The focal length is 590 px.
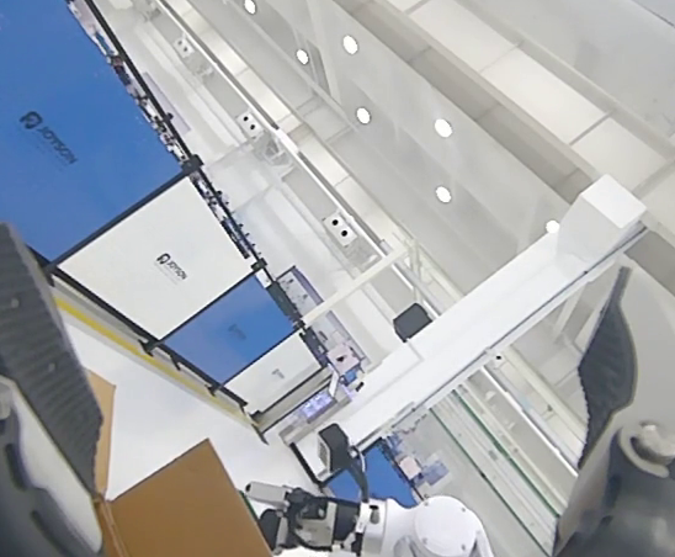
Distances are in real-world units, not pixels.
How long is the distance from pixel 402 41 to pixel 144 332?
14.151 feet

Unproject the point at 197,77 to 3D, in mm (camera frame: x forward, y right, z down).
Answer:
(7679, -1863, -2701)

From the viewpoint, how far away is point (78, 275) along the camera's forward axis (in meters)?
3.37

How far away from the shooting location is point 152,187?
125.21 inches

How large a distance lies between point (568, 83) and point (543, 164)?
2.645ft

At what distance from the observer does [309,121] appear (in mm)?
7999

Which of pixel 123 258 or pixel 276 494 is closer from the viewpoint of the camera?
pixel 276 494

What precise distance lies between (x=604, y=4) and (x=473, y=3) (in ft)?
4.67

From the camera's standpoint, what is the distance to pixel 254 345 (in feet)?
16.73

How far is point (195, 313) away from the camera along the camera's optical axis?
430.6cm

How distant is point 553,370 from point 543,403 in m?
0.43

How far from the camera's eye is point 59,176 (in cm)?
280.4

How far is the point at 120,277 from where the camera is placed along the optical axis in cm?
357.1

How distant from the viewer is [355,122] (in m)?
8.08

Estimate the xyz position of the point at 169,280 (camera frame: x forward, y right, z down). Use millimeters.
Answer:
(3841, -1096, 13)

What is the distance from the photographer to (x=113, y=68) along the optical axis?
2521 millimetres

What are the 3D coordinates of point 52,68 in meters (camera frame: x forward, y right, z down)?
(2.359, -1.194, -0.879)

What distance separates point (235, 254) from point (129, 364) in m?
1.00

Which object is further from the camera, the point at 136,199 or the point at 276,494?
the point at 136,199

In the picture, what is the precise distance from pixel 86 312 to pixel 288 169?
4.50 meters
